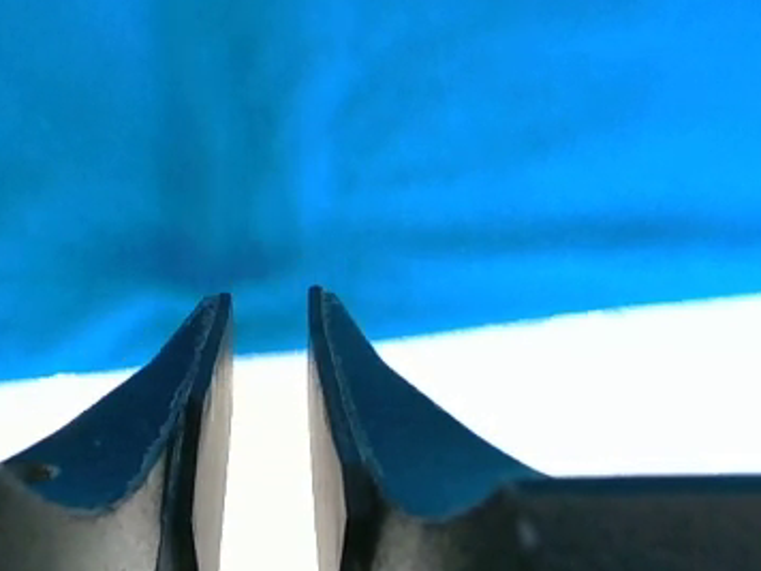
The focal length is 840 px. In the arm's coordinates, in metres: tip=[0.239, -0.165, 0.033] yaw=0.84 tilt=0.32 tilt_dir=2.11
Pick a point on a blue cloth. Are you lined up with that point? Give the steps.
Blue cloth: pixel (469, 9)
Where the gripper would land: (257, 253)
Offset right in the image ≈ 0.037 m
Offset up in the image ≈ 0.048 m
Image right, in the arm's axes = (cos(yaw), sin(yaw)) = (cos(0.84), sin(0.84)) = (0.667, 0.745)
Image up, in the arm's axes = (-sin(yaw), cos(yaw)) = (-0.745, 0.667)
Move = offset right * image right + offset up * image up = 0.037 * (0.667, 0.745) + 0.048 * (-0.745, 0.667) = (-0.011, 0.060) m
New position = tip + move = (0.239, -0.165) + (-0.011, 0.060) = (0.228, -0.105) m
Length of the move = sqrt((-0.011)^2 + 0.060^2) = 0.061 m
Lined up (within 0.02 m)? 0.061 >= 0.02, so no
